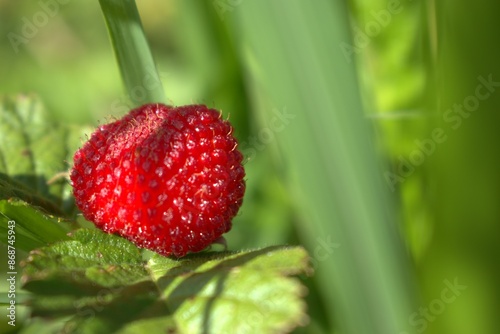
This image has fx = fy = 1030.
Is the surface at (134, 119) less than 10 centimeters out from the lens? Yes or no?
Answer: yes
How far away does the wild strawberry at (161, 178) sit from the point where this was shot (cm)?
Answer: 8 centimeters
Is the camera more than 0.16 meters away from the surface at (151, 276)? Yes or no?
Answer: no
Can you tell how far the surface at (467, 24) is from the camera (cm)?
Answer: 7 centimeters
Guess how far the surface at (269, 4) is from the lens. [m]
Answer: 0.07 meters
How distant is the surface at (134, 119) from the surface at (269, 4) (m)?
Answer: 0.02 meters
